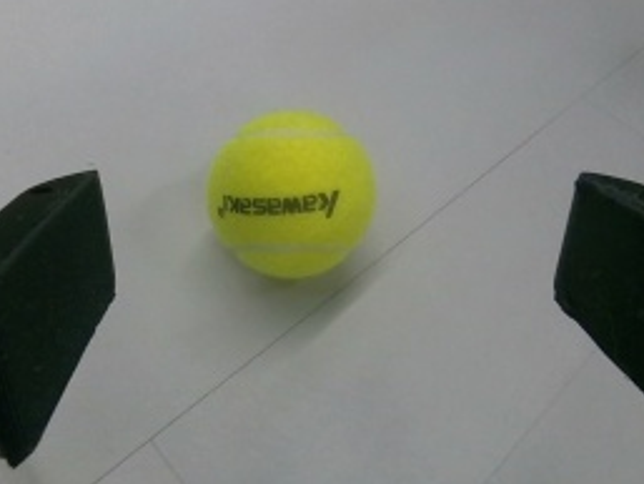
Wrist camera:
Could a parallel gripper set to 3.5cm close around the tennis ball near 291,179? Yes or no? Answer: no
